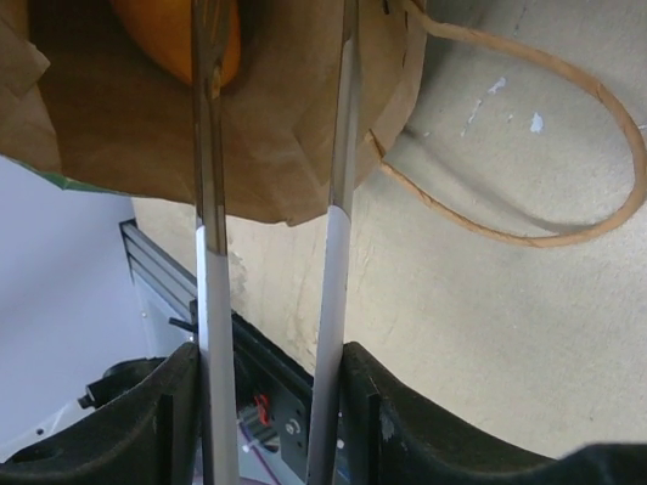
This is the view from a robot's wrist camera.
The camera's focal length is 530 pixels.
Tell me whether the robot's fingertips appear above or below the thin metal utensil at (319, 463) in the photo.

above

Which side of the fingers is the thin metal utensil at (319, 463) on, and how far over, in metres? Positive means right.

0.012

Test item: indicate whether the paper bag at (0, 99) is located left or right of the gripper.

left

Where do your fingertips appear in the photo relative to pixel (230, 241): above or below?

below

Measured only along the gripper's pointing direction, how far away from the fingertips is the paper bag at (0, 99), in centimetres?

9.4

